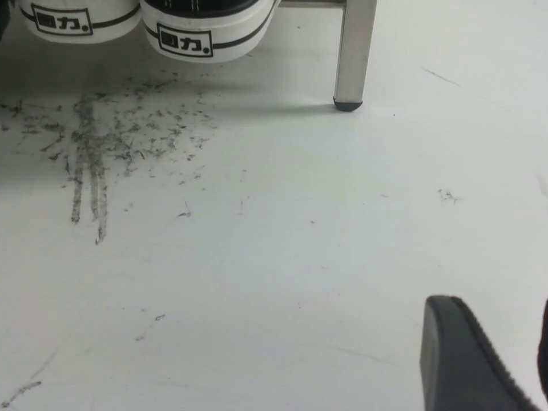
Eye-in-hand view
Measure the straight-line distance from pixel (236,327) to pixel (177,249). Give it in millimetres. ~59 millimeters.
camera to pixel (253,295) distance pls
Give it in millimetres. ~256 millimeters.
What distance is pixel (358,311) from the camera at (millimetres)? ~247 millimeters.
How far is pixel (405,63) from me, looking through this camera (millimetres)? ~401 millimeters.
Give me the range from the camera to pixel (277,149). Give it in millimetres. ~333 millimeters.
